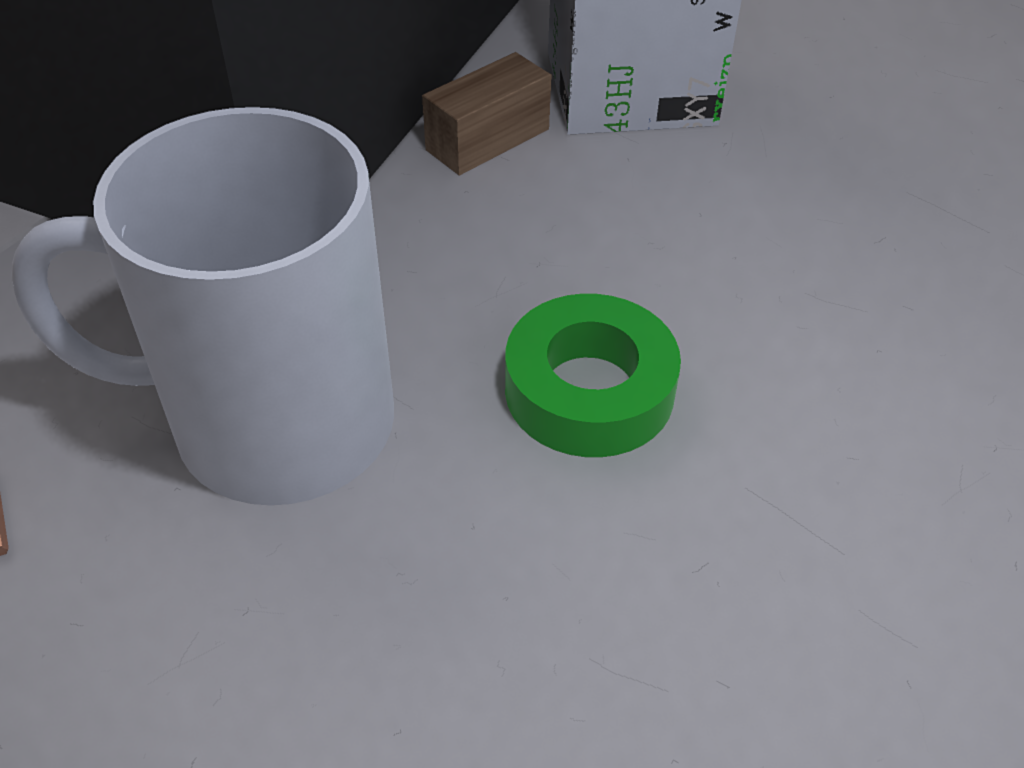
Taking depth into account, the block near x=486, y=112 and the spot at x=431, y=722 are 10.2 inches apart.
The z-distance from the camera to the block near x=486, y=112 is 18.1 inches.
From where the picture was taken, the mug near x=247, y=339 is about 11.8 inches away.
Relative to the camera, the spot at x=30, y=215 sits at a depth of 17.7 inches.
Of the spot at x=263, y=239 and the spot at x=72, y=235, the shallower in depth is the spot at x=72, y=235.
